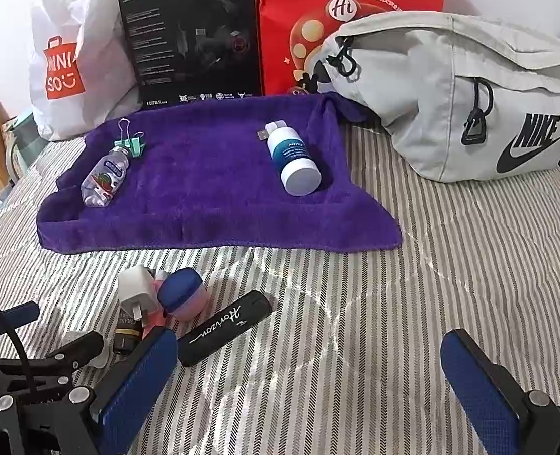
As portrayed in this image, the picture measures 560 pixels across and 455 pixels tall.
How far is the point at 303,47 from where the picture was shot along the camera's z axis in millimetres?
334

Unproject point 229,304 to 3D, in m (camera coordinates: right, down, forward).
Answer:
(-0.038, 0.056, 0.221)

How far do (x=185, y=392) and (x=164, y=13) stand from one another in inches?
17.49

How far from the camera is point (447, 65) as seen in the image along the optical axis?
0.21 m

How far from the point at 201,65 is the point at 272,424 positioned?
43.6cm

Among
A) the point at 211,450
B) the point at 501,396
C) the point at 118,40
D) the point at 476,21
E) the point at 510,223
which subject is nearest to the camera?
the point at 501,396

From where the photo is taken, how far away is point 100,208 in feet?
1.02

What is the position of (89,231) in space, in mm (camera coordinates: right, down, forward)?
(-182, 2, 256)

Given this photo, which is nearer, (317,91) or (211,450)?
(211,450)

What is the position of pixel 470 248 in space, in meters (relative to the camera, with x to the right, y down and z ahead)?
(0.173, 0.018, 0.244)

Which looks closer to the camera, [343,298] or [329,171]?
[343,298]

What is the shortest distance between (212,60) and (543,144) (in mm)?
445

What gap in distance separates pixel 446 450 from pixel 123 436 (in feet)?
0.63

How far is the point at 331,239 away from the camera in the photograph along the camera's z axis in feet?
0.81

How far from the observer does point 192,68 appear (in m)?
0.40

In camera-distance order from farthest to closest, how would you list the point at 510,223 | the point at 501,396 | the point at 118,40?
the point at 118,40 > the point at 510,223 > the point at 501,396

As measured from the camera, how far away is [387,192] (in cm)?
29.7

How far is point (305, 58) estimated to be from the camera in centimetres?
34.5

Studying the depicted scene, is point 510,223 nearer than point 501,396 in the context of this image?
No

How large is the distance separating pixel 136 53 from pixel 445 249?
0.49 metres

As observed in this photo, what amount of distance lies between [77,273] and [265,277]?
0.644ft

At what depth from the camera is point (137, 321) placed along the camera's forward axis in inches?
8.49

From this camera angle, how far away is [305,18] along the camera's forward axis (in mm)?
307
